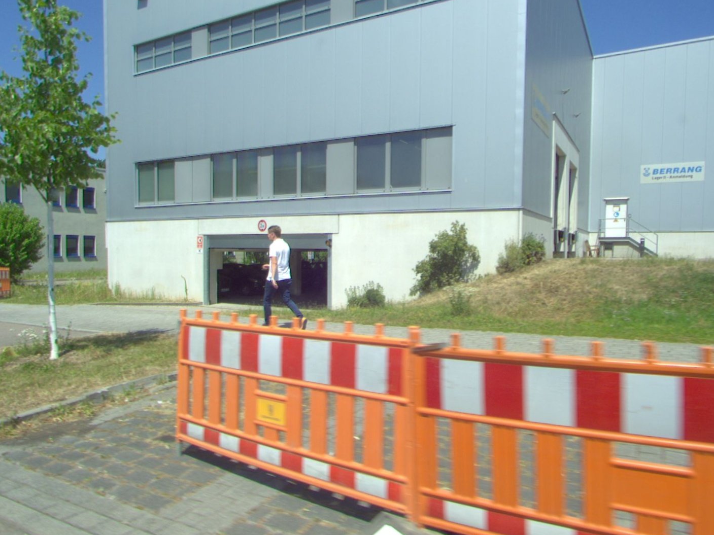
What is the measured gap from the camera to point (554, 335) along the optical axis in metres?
8.04

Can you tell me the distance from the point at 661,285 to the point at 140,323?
36.4ft

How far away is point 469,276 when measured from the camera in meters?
14.2

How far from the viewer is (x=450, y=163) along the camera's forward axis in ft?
47.7

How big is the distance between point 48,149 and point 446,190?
1028 centimetres

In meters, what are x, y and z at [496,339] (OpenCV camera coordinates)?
(2.23, 1.10, 7.92)

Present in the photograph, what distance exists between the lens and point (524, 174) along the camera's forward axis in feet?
44.4

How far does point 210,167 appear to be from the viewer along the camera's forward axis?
19.4 m

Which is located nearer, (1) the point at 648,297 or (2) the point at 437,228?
(1) the point at 648,297

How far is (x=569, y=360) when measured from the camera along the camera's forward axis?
6.29 metres

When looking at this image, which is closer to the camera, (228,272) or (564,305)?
(564,305)

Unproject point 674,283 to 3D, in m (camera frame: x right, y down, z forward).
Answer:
(6.63, 0.33, 10.29)

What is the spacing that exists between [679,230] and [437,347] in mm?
25713

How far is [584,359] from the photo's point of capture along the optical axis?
630 cm

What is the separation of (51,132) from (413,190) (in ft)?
34.2

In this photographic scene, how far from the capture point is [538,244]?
13251 mm

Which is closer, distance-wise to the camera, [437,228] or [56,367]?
[56,367]

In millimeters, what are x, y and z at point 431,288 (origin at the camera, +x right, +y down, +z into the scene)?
(2085, 573, 13897)

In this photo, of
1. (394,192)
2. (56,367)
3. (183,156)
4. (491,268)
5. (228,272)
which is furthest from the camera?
(228,272)

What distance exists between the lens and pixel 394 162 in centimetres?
1550

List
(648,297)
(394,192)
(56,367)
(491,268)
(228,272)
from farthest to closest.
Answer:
(228,272) > (394,192) > (491,268) > (648,297) > (56,367)

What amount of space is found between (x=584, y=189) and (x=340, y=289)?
16989 mm

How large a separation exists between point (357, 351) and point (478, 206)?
8252 mm
